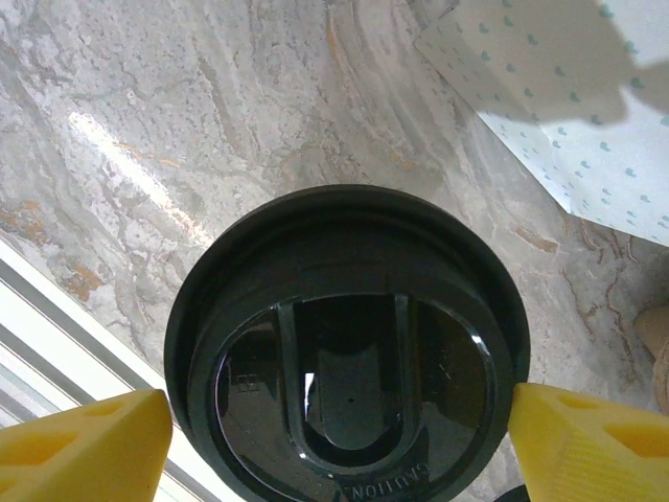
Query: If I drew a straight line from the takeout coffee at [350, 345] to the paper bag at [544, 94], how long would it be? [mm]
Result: 98 mm
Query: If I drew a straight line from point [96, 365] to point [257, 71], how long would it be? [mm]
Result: 176 mm
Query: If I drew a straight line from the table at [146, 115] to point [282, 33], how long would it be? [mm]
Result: 72 mm
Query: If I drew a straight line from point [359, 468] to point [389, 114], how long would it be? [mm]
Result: 149 mm
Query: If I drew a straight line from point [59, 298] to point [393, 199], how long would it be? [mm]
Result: 199 mm
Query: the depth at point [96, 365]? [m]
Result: 0.220 m
